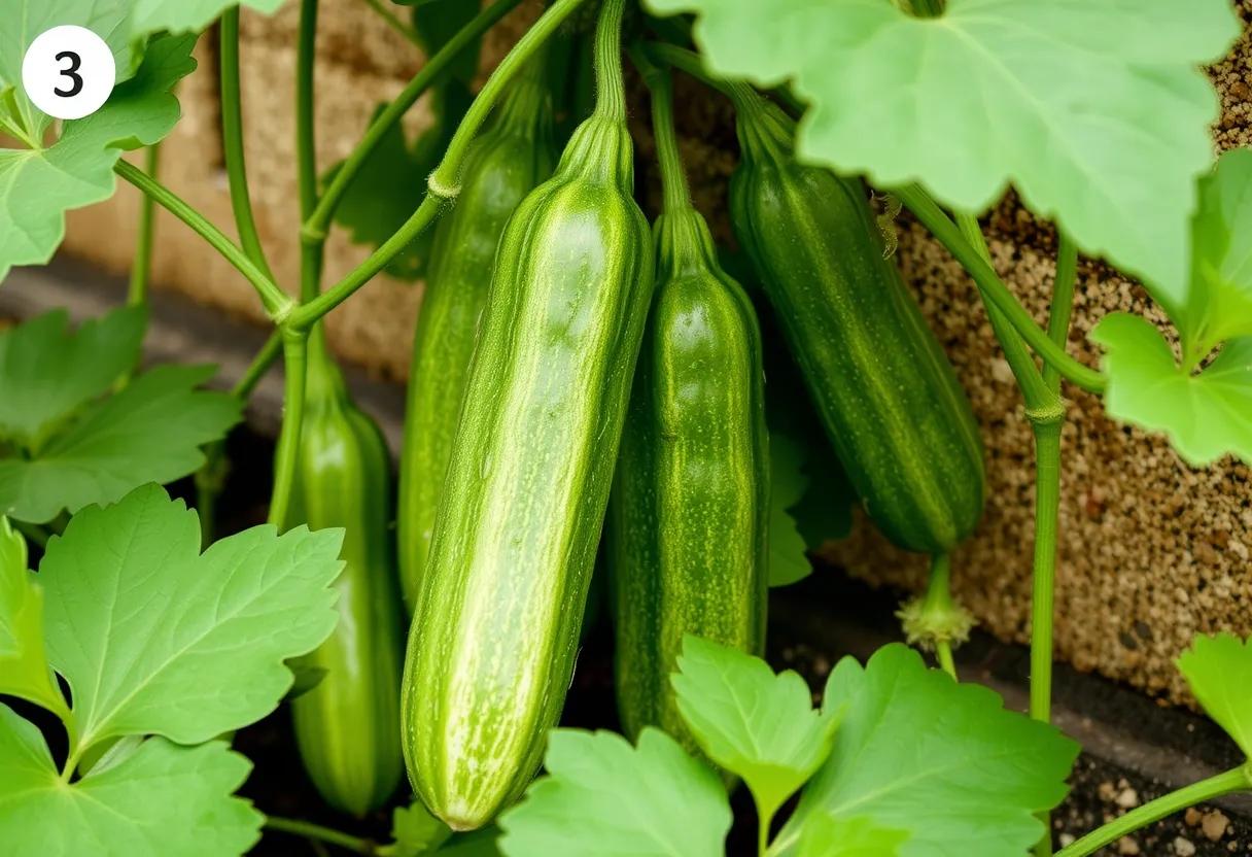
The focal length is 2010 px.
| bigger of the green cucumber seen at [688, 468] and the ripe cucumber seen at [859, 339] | The green cucumber |
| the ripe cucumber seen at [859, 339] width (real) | 1.5 in |
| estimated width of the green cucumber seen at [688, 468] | 1.7 in |
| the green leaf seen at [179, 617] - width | 3.0 in |
